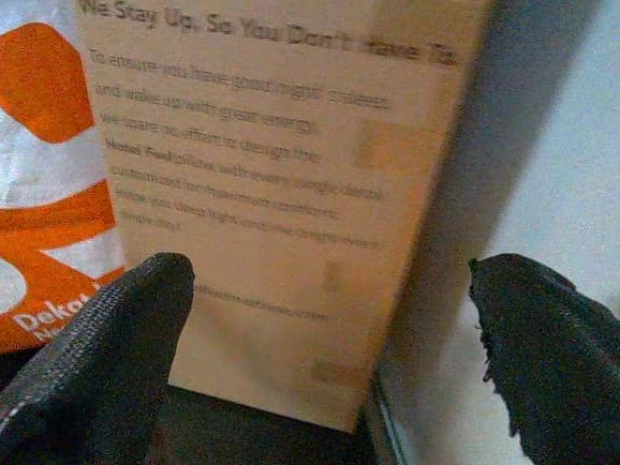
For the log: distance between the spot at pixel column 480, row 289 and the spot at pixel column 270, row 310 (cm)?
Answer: ~16.8 centimeters.
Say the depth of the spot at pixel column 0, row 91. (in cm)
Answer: ~21.8 centimeters.
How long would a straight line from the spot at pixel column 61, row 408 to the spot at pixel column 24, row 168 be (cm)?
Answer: ~23.5 centimeters.
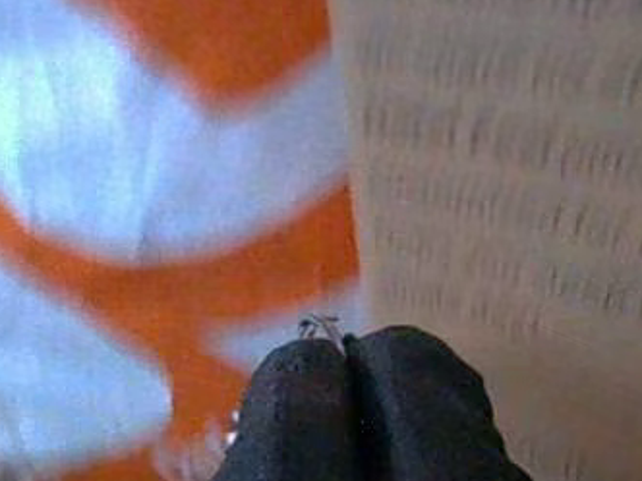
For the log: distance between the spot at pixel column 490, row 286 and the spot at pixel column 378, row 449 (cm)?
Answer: ~8.6 centimeters.
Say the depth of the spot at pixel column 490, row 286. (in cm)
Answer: ~15.3 centimeters.
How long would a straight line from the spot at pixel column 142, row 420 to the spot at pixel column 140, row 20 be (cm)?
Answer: ~14.4 centimeters.
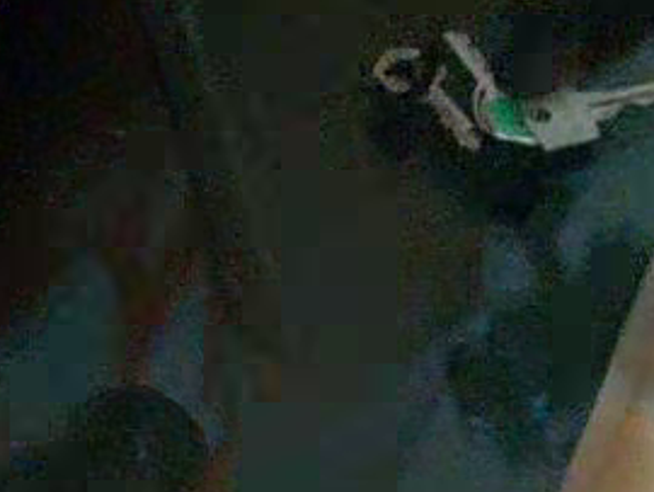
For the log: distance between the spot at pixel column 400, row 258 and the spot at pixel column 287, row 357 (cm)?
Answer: ~4.1 centimeters.
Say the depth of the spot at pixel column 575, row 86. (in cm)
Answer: ~28.8 centimeters.
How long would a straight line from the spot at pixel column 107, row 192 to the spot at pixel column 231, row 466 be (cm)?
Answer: ~9.5 centimeters.
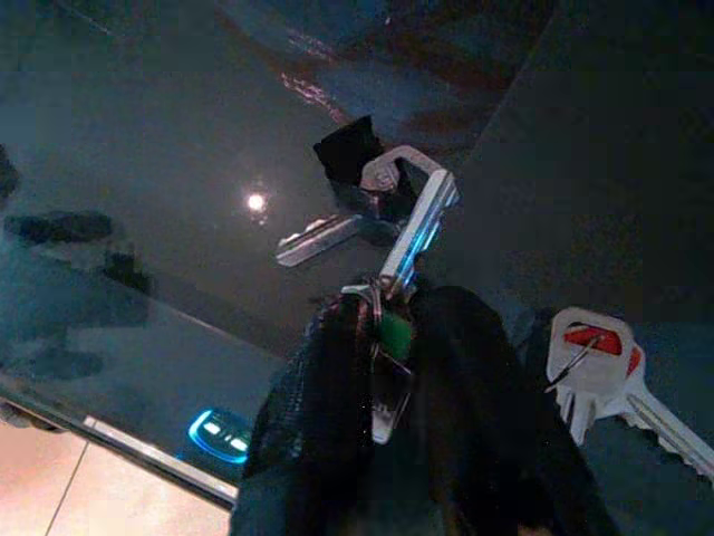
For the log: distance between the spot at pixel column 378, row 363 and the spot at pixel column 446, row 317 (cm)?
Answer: ~2.0 centimeters.
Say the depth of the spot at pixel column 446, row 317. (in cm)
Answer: ~7.9 centimeters.
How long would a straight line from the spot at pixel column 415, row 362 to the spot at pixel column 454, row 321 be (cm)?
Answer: ~1.4 centimeters.
